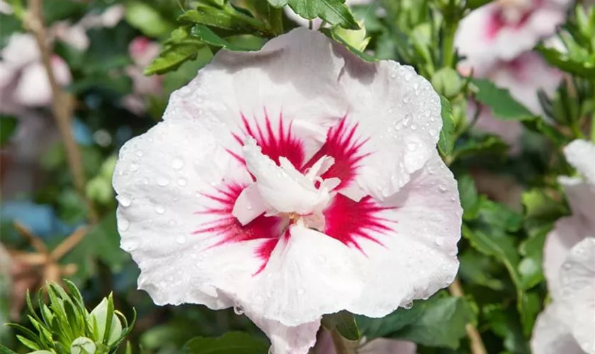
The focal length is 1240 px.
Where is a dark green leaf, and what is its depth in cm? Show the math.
Position in the image: (222, 20)
Opposite edges: (180, 15), (265, 26)
Size in pixels = sqrt((265 - 180)**2 + (26 - 15)**2) = 86 px
Actual size ~ 2.6 cm
Depth = focal length * actual size / size in pixels = 1240 * 2.6 / 86 = 37.5 cm
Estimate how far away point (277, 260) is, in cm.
36.0
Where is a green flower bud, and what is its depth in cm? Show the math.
Position in the image: (102, 322)
Opposite edges: (101, 300), (108, 345)
Size in pixels = sqrt((108 - 101)**2 + (345 - 300)**2) = 46 px
Actual size ~ 1.3 cm
Depth = focal length * actual size / size in pixels = 1240 * 1.3 / 46 = 35.0 cm
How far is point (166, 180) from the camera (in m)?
0.360
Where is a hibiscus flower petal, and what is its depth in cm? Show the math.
Position in the image: (409, 242)
Opposite edges: (371, 316), (448, 170)
Size in pixels = sqrt((448 - 371)**2 + (316 - 170)**2) = 165 px
Actual size ~ 4.8 cm
Depth = focal length * actual size / size in pixels = 1240 * 4.8 / 165 = 36.1 cm
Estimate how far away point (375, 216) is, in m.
0.369
